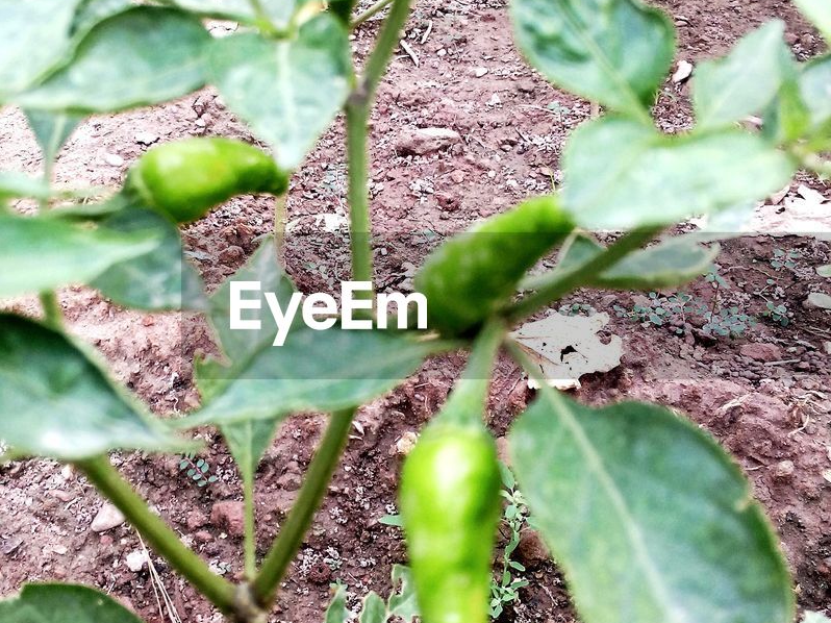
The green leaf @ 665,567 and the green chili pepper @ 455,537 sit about 3.8 cm from each other.
